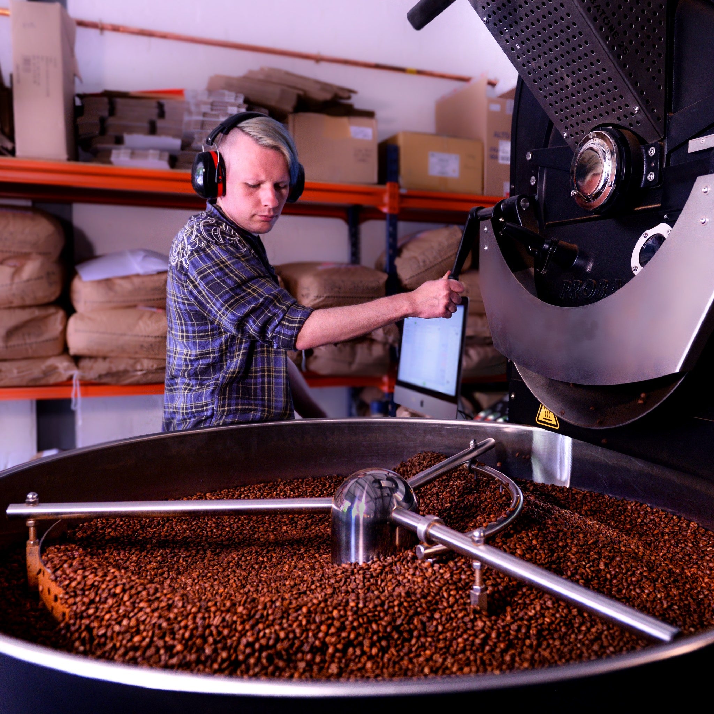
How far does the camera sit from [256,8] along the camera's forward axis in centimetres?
248

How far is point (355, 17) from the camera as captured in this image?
2.62 meters

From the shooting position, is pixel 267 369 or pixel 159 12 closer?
pixel 267 369

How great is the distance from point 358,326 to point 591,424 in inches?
18.5

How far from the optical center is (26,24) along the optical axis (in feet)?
6.10

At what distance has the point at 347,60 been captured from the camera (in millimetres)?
2625

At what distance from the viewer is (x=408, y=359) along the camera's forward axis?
1.92 m

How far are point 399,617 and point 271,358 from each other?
886 millimetres

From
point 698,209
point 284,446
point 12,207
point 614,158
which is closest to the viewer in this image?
point 698,209

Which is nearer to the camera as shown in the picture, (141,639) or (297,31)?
(141,639)

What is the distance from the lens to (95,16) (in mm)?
2309

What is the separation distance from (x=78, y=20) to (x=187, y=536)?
7.74 ft

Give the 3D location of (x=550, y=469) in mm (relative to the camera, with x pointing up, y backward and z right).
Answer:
(-163, -859, 281)

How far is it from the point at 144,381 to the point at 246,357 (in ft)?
3.34

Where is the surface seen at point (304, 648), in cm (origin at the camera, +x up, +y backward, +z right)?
(-21, -43, -4)

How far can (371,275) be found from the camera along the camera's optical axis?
2.29 metres

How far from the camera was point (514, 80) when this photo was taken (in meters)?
2.71

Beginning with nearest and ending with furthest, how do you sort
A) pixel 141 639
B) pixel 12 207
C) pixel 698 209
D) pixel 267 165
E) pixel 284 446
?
1. pixel 141 639
2. pixel 698 209
3. pixel 284 446
4. pixel 267 165
5. pixel 12 207

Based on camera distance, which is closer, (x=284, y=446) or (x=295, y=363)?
(x=284, y=446)

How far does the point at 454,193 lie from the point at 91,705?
2329 millimetres

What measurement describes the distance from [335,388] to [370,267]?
1.91 ft

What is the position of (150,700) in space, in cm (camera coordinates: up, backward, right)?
(-18, -32, -11)

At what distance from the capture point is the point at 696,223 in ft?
1.74
